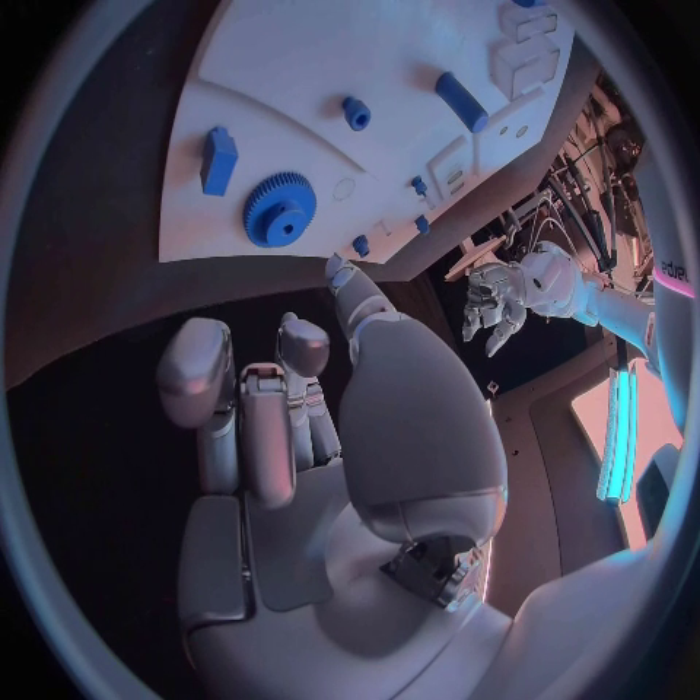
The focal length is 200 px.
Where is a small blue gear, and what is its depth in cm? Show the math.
Location: (283, 204)
Endpoints: (280, 174), (280, 245)
Size in pixels = 245 - 174 = 71 px
True size ~ 4.5 cm
Depth = focal length * true size / size in pixels = 200 * 4.5 / 71 = 12.7 cm
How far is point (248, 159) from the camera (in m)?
0.089
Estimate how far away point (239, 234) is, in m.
0.140
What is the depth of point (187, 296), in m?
0.164
